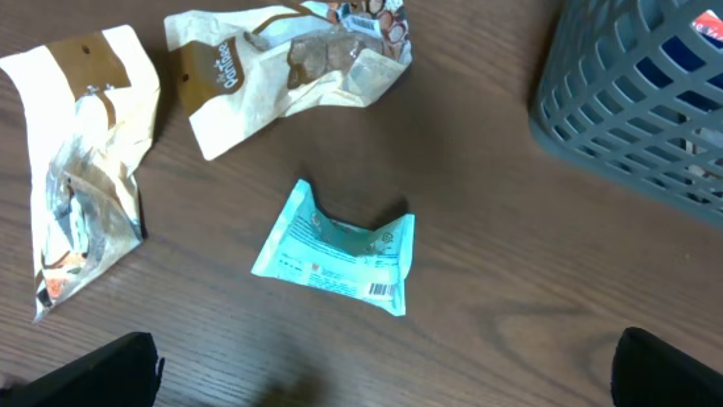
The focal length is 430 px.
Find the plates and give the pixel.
I don't see any plates in this image.
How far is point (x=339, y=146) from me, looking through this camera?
Depth: 396 mm.
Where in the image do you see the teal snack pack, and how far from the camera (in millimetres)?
(x=336, y=245), 336 mm
